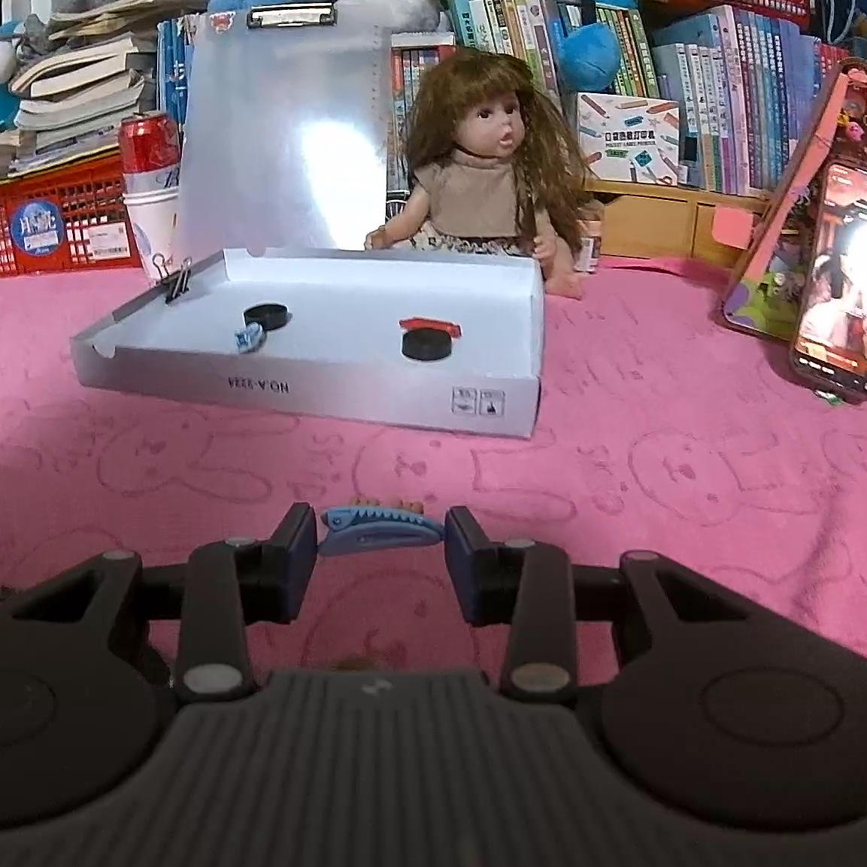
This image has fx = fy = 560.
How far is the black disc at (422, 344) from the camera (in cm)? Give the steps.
Physical size ≈ 3.2 cm
Opposite edges: (402, 342), (451, 347)
Apparent size = √((451 − 402)² + (347 − 342)²) = 49 px
Distance = focal length × physical size / apparent size = 560 × 3.2 / 49 = 36.6 cm
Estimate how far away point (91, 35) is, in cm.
52.5
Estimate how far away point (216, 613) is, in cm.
7.0
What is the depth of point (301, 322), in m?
0.427
